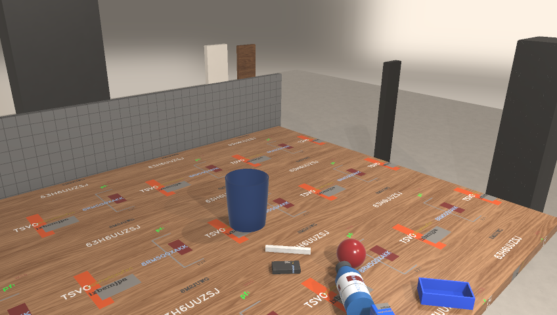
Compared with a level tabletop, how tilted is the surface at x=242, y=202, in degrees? 87
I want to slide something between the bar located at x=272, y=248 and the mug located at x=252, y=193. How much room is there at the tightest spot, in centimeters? 7.3
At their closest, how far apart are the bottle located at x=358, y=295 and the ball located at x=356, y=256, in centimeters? 1.1
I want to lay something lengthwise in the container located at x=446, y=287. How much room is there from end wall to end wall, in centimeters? 8.1
